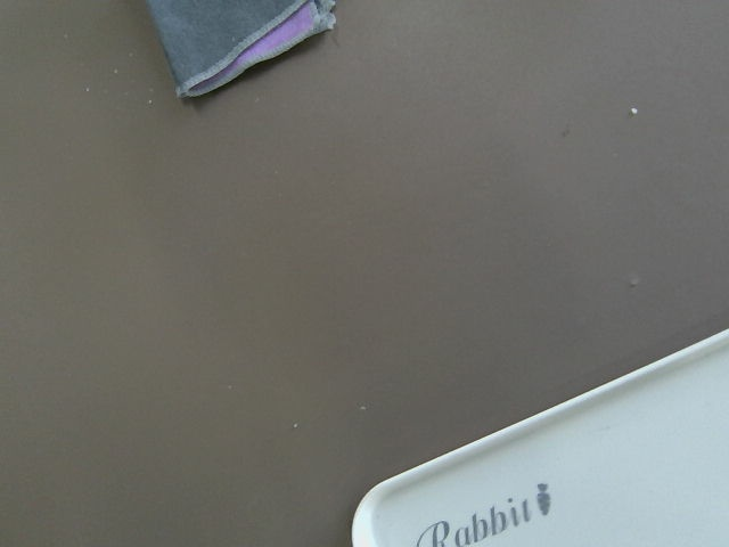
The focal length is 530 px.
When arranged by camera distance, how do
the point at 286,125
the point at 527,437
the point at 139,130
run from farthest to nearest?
the point at 139,130 → the point at 286,125 → the point at 527,437

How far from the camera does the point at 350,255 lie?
33.7 cm

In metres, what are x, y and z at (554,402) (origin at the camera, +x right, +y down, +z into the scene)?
(0.107, 0.075, 0.300)

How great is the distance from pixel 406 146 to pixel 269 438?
0.207 metres

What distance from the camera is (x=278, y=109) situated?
0.356 metres

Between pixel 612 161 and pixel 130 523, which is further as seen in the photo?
pixel 130 523

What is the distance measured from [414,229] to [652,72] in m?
0.162

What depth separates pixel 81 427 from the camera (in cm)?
37.8

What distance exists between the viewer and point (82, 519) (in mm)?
372

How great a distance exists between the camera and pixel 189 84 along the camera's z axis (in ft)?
1.211

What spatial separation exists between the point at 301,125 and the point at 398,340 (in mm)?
155

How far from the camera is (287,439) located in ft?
1.110

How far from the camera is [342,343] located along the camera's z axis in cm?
33.4

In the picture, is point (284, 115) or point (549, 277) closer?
point (549, 277)

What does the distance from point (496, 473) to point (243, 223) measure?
0.223 metres

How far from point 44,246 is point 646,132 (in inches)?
16.45

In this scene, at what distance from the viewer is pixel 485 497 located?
303mm

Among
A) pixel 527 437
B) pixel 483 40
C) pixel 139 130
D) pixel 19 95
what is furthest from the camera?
pixel 19 95

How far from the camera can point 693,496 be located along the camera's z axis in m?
0.277

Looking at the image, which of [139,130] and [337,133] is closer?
[337,133]

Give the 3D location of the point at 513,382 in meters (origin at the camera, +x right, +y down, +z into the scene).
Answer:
(0.086, 0.064, 0.306)

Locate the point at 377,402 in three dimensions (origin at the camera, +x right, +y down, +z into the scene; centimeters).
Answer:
(0.7, 8.1, 32.6)
